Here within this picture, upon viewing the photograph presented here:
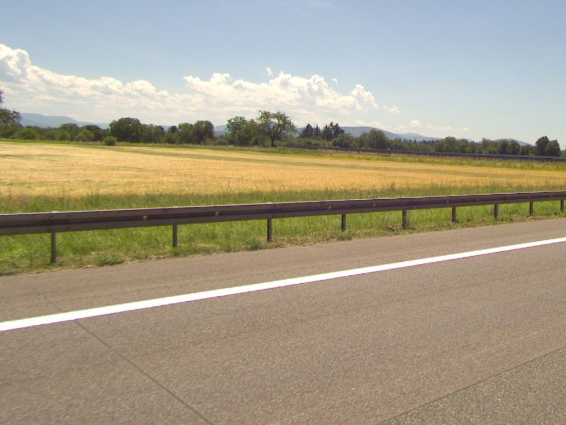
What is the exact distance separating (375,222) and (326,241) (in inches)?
160

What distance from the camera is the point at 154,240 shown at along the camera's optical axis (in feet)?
39.7

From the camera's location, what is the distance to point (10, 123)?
239ft

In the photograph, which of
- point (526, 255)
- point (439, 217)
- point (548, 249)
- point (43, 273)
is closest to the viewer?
point (43, 273)

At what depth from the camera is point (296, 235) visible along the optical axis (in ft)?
39.0

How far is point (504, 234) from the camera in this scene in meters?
11.8

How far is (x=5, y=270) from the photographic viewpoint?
328 inches

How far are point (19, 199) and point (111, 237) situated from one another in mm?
6777

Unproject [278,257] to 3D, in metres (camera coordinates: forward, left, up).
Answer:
(9.19, 0.04, -0.69)

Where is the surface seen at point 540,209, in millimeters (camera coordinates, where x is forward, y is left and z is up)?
(18380, -8920, 79)

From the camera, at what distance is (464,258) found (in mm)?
8763

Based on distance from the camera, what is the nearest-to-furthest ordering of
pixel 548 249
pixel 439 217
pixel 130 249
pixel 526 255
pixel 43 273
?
1. pixel 43 273
2. pixel 526 255
3. pixel 548 249
4. pixel 130 249
5. pixel 439 217

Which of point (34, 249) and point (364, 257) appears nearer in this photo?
point (364, 257)

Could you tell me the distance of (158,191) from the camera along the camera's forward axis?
20317 millimetres

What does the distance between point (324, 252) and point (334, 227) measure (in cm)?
417

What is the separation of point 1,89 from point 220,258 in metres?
71.0

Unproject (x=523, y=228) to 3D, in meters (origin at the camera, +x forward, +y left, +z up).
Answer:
(12.87, -5.81, -0.40)

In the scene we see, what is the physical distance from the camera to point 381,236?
11.6 metres

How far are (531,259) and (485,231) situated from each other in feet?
12.4

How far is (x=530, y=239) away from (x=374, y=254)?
12.4 feet

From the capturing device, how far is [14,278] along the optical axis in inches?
311

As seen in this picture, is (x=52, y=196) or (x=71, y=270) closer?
(x=71, y=270)

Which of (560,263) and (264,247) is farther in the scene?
(264,247)
